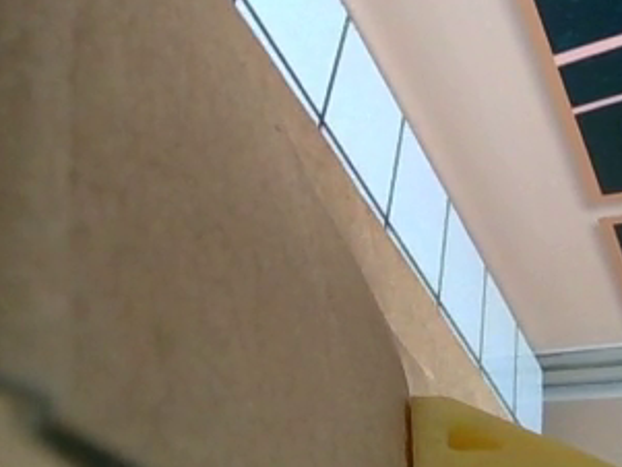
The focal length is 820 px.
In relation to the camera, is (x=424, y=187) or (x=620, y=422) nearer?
(x=424, y=187)

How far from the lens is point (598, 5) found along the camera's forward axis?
1.772 ft

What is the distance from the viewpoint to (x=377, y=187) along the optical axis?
54.0 cm

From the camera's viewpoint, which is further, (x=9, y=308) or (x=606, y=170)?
(x=606, y=170)

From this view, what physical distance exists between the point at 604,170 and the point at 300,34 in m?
0.330

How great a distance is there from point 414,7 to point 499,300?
0.310m

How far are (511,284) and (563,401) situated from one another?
183 millimetres

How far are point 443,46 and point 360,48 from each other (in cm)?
8.1

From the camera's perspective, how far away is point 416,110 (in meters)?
0.632

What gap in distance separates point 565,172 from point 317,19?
29.6 centimetres

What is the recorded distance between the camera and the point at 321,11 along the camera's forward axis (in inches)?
19.69

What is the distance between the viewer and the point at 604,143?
0.646m

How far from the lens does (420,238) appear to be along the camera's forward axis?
60.0cm

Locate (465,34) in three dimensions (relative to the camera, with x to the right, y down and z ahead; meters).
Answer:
(0.113, -0.146, 0.580)

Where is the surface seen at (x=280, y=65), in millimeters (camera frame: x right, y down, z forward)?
(-17, -93, 445)

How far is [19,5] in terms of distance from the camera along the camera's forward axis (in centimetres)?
4.5

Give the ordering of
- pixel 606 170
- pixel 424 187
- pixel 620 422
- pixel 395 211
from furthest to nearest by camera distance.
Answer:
1. pixel 620 422
2. pixel 606 170
3. pixel 424 187
4. pixel 395 211

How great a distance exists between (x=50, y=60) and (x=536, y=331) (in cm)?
88.9

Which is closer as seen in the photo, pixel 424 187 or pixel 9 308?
pixel 9 308

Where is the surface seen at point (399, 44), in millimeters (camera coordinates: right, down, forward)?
(66, -140, 593)

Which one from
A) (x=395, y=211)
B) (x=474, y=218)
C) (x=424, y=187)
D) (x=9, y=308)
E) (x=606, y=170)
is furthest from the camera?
(x=474, y=218)

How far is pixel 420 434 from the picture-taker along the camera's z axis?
0.083 m

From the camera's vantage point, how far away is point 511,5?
0.553 m
